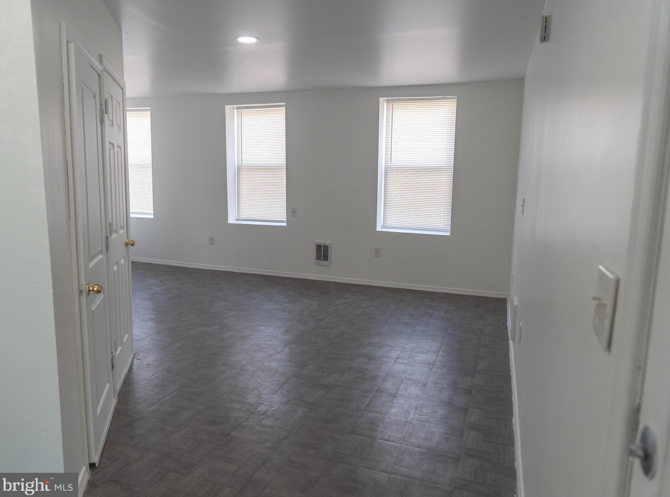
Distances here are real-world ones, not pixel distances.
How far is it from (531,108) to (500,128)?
5.80ft

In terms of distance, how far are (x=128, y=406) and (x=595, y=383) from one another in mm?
2598

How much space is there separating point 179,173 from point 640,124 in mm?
6548

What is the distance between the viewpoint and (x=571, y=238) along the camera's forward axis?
127 centimetres

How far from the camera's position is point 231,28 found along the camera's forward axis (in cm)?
334

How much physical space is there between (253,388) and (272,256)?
3.47m

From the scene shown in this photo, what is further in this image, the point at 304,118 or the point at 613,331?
the point at 304,118

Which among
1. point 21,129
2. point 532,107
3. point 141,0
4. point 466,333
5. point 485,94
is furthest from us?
point 485,94

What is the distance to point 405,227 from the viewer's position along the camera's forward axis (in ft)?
18.9

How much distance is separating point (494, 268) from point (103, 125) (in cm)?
421

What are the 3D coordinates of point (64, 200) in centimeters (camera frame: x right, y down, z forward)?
(-108, -19, 192)

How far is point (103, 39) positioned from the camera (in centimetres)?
273

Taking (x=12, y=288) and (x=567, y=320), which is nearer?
(x=567, y=320)

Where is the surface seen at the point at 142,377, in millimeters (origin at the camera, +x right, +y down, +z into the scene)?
(-1265, 848, 3165)

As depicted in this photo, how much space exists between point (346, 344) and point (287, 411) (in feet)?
3.87

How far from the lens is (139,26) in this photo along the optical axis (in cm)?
330

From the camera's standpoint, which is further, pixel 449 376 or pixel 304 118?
pixel 304 118

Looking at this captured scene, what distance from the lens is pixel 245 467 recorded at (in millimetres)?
2211

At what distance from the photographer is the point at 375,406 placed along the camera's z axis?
2.82m

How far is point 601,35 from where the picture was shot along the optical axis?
1036mm

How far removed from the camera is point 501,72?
4.62 meters

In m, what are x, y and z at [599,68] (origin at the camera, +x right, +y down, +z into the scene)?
(0.57, -0.39, 1.04)

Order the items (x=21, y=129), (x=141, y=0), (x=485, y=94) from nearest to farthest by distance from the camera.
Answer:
(x=21, y=129) → (x=141, y=0) → (x=485, y=94)
